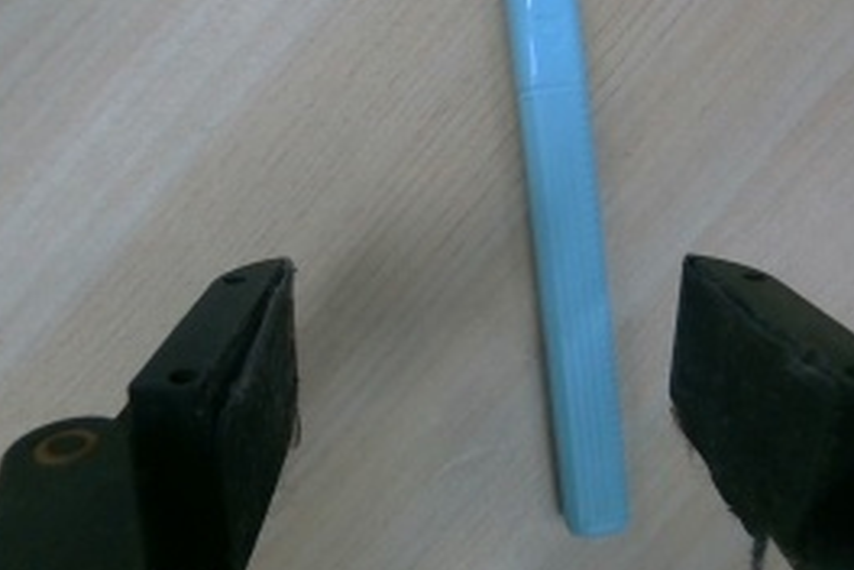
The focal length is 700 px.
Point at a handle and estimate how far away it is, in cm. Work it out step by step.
Pixel: (570, 306)
Endpoints: (529, 205), (597, 197)
Apparent size = √((597 − 529)² + (205 − 197)²) = 68 px
Real size ≈ 1.3 cm
Depth = focal length × real size / apparent size = 700 × 1.3 / 68 = 13.4 cm
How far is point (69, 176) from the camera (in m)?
0.127
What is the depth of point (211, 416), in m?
0.068
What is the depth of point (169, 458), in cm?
6.7
